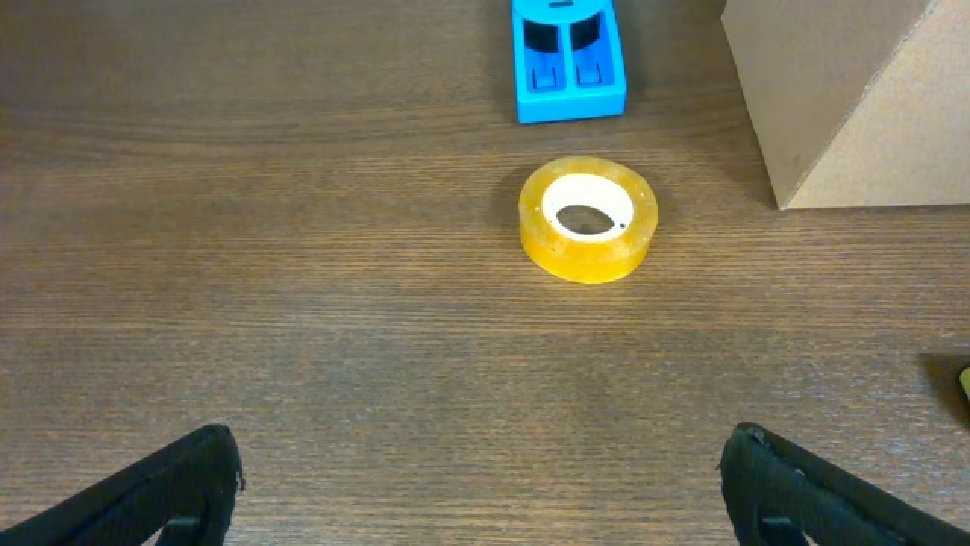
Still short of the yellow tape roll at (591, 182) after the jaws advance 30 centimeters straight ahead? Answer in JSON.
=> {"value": false}
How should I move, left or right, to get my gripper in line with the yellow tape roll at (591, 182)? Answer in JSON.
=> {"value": "right"}
